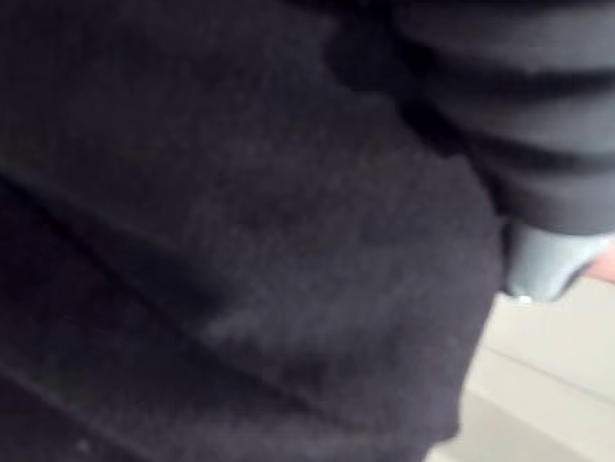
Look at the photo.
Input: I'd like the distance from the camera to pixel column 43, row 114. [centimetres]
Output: Around 5.7 cm.
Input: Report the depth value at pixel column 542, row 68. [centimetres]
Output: Around 4.6 cm.
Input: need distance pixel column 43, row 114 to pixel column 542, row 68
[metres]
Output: Around 0.063 m.
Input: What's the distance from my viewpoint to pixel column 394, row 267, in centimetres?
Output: Around 6.0 cm.
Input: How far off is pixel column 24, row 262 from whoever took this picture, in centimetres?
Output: Around 6.8 cm.
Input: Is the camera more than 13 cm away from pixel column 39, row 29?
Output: No.
